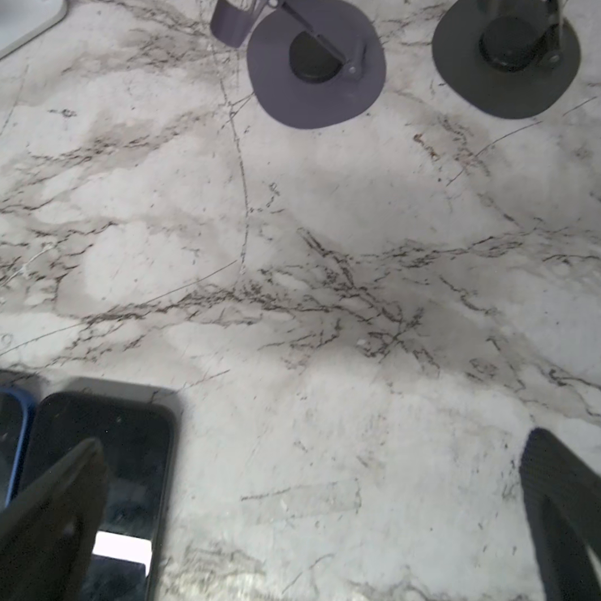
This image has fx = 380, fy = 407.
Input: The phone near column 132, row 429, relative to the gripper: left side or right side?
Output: left
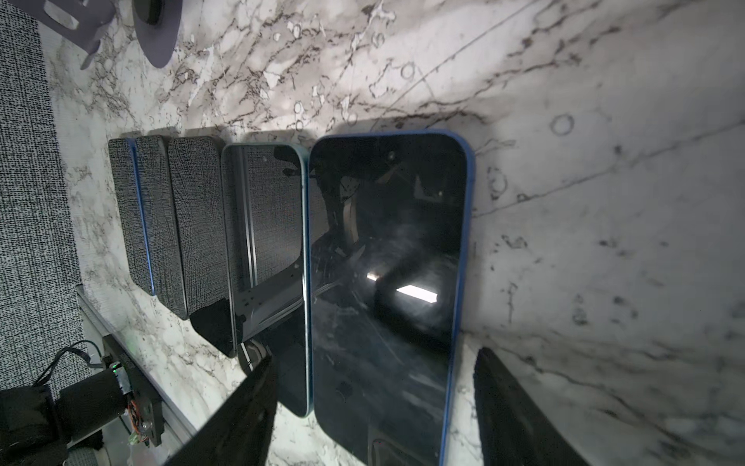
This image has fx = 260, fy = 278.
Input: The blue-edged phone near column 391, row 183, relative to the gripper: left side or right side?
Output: right
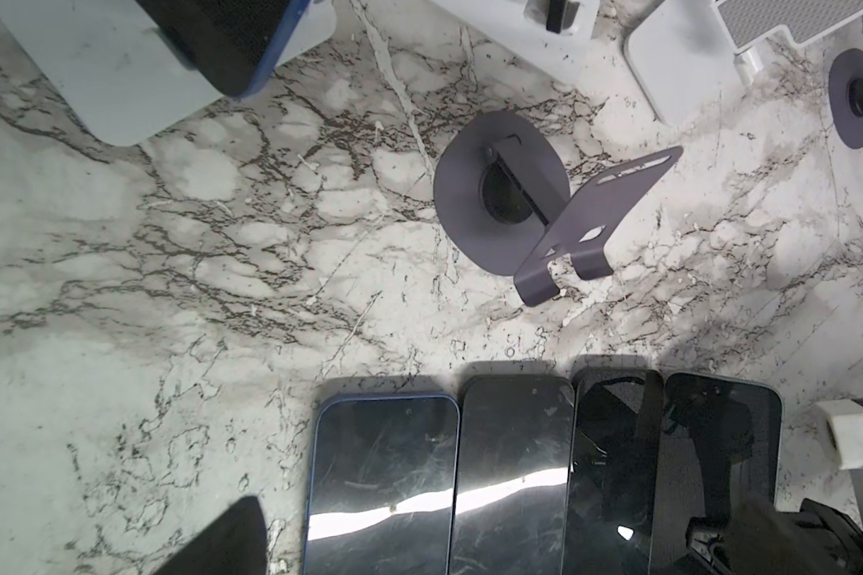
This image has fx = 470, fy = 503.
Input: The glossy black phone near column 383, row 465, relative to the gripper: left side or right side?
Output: left
